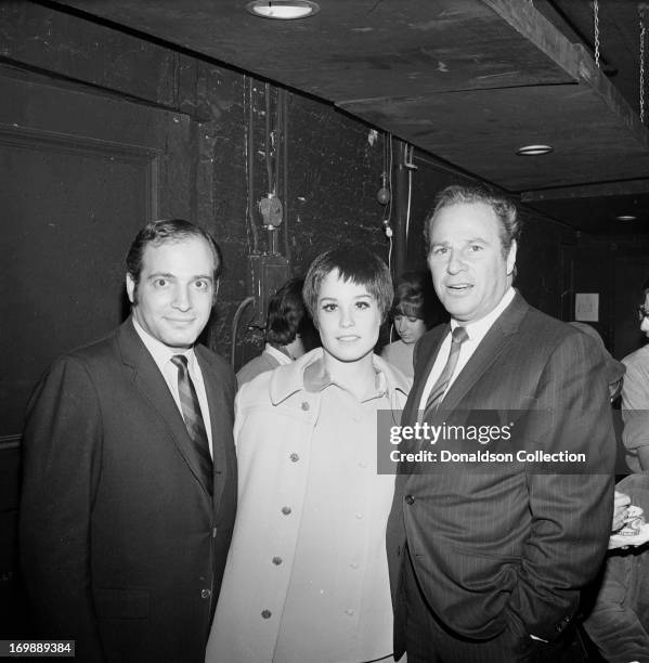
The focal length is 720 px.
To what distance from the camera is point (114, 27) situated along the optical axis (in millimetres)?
2602

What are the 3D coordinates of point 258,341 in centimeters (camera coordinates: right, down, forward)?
(-32, 5, 350)

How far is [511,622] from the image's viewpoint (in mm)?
1943

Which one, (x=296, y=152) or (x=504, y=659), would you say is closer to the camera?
(x=504, y=659)

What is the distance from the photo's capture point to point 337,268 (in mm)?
2258

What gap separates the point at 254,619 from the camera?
6.89ft

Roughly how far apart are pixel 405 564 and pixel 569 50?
184cm

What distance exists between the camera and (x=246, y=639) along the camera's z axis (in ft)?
6.89

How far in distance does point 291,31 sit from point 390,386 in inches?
46.2

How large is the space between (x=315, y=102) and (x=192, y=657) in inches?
108

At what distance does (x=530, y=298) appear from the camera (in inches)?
277

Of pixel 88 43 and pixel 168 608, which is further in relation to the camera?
pixel 88 43

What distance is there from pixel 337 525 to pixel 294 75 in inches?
67.7

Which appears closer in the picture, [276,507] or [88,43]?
[276,507]

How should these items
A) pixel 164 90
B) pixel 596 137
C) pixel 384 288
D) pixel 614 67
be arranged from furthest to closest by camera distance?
1. pixel 614 67
2. pixel 596 137
3. pixel 164 90
4. pixel 384 288

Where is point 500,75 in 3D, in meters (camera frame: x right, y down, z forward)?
(0.64, -0.94, 2.64)

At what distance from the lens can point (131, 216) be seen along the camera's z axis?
2779 millimetres

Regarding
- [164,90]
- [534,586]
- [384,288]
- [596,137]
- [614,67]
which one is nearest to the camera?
[534,586]

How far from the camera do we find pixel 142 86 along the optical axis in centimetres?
274

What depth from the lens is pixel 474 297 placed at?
2.11 meters

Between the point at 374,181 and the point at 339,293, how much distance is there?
2.23 metres

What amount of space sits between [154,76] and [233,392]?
51.3 inches

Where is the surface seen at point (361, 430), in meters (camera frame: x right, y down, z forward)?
(0.11, 0.30, 2.21)
